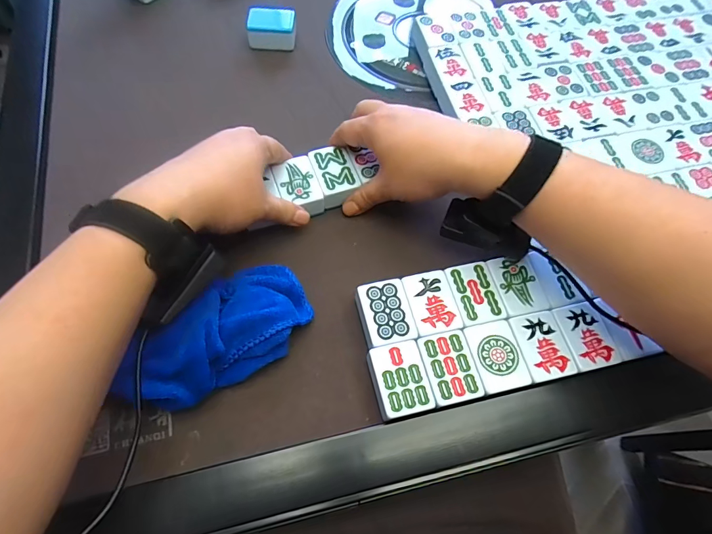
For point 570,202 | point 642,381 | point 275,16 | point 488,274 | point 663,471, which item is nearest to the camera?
point 570,202

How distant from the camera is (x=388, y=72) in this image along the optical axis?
0.471 meters

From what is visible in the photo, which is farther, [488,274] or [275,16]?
[275,16]

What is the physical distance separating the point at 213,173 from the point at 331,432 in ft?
0.677

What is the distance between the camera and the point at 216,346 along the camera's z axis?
279 mm

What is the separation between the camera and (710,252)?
0.759ft

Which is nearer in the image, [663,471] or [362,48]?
[362,48]

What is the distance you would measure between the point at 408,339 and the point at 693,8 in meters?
0.557

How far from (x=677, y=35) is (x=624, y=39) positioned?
66mm

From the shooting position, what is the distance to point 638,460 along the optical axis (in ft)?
3.121

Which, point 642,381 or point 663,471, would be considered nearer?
point 642,381

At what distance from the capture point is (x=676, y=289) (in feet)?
0.800

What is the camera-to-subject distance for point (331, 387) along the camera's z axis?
0.315 m

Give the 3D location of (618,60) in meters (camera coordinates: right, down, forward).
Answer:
(0.289, -0.228, 0.467)

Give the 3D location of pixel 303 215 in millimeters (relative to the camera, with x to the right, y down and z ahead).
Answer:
(-47, -46, 354)

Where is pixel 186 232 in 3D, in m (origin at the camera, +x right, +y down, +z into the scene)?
(-0.108, -0.022, 0.249)

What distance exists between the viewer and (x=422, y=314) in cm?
31.8

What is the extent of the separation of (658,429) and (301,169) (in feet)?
3.494

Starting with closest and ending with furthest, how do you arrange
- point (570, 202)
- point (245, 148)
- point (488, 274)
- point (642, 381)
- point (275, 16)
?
point (570, 202) < point (245, 148) < point (488, 274) < point (642, 381) < point (275, 16)

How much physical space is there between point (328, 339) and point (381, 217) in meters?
0.129

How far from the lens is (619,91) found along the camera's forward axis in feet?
1.465

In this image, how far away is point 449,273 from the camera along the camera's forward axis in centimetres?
33.6

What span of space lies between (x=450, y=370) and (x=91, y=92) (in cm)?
47.5
